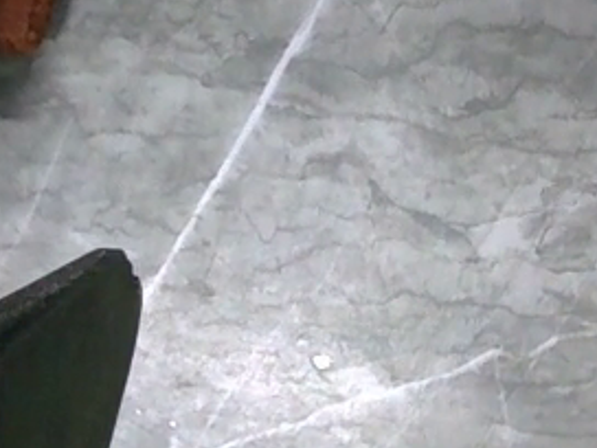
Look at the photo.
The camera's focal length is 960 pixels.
deeper of the spot at column 64, row 442 and the spot at column 576, row 183 ... the spot at column 576, row 183
deeper of the spot at column 591, row 3 and the spot at column 18, row 374 ... the spot at column 591, row 3
depth to the spot at column 299, row 58 ... 23.7 cm
depth to the spot at column 347, row 77 ... 23.4 cm
distance the spot at column 299, row 58 to the spot at column 64, row 442 ... 13.3 cm
the spot at column 121, row 45 range from camera ... 25.2 cm
line length the spot at column 576, row 183 to the spot at column 591, row 3 ... 4.2 cm
